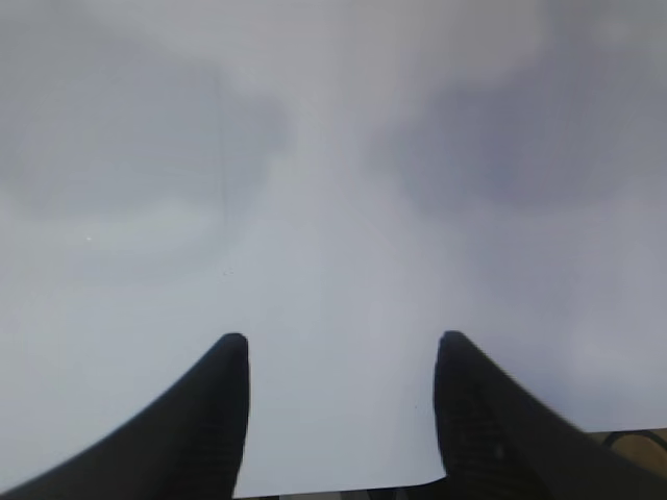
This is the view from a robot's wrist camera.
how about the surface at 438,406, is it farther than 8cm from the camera Yep.
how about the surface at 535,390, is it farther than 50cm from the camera Nope.
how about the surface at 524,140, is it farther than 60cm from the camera Nope.
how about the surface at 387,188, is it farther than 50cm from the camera Nope.
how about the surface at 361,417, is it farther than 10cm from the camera Yep.
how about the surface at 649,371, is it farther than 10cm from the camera Yep.
